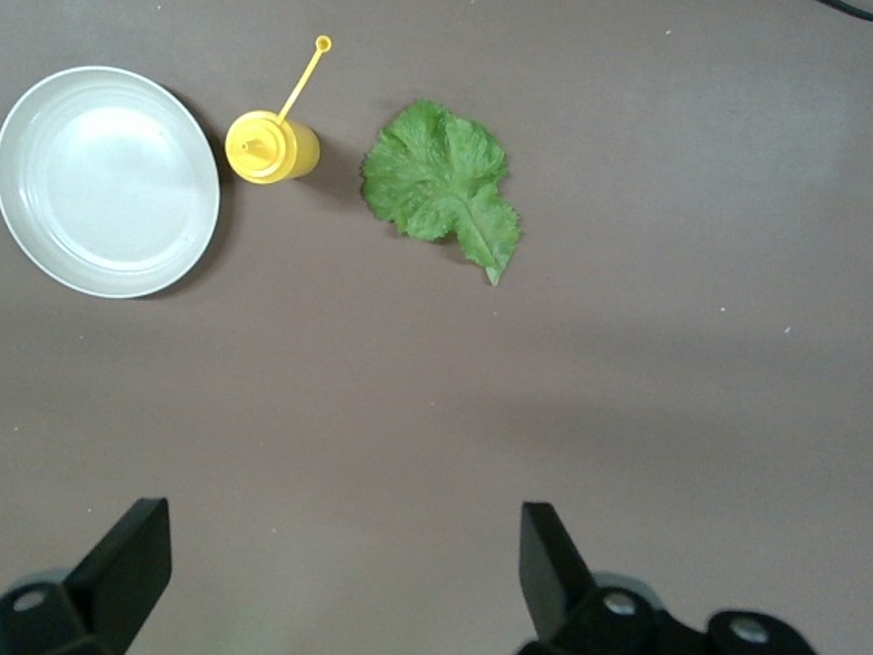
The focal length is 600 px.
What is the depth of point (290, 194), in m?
0.540
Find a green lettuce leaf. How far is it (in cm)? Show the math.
Location: (436, 166)
Edges: (376, 143), (517, 221)
Size in pixels = sqrt((517 - 376)^2 + (221 - 143)^2) = 161 px
True size ≈ 14.2 cm
Distance = focal length * true size / size in pixels = 600 * 14.2 / 161 = 52.9 cm
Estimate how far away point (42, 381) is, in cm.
58.6
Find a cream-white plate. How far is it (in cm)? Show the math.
Location: (104, 169)
Edges: (106, 67), (106, 297)
Size in pixels = 297 - 67 = 230 px
True size ≈ 19.8 cm
Distance = focal length * true size / size in pixels = 600 * 19.8 / 230 = 51.7 cm
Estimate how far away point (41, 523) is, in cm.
62.2
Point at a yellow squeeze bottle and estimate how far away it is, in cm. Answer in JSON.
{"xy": [270, 148], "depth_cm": 38.4}
